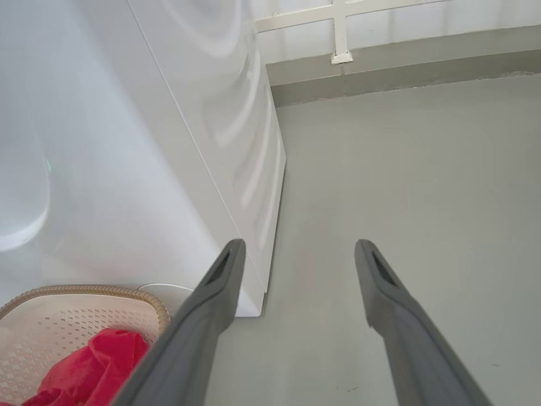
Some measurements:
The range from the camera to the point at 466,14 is 0.952 m.
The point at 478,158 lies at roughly 0.581 m from the camera.
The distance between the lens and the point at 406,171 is 0.603 m.
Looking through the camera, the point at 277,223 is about 0.576 m away.
